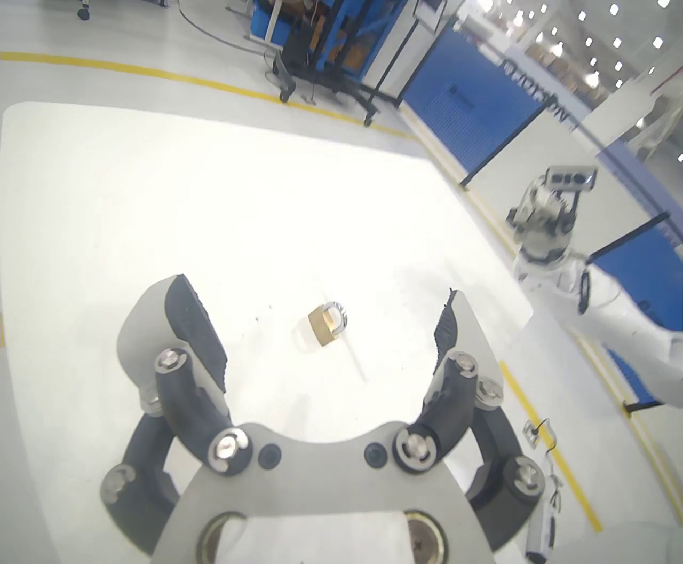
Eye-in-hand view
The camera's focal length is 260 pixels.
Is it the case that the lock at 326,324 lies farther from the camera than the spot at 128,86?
no
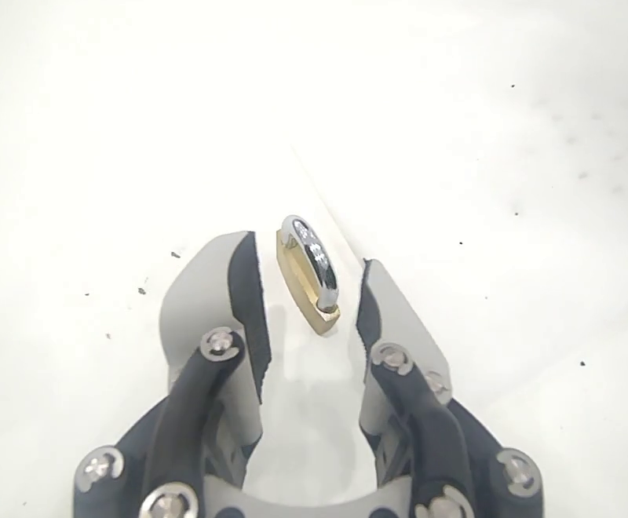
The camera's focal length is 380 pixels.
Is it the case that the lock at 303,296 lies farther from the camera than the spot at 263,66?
no
